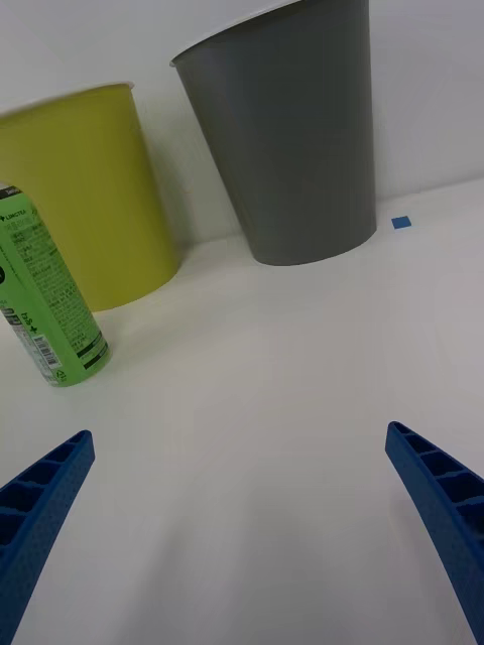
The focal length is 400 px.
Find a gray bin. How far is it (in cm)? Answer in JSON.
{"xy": [287, 117], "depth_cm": 36.1}
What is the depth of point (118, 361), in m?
0.37
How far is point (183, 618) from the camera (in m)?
0.16
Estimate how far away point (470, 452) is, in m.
0.19
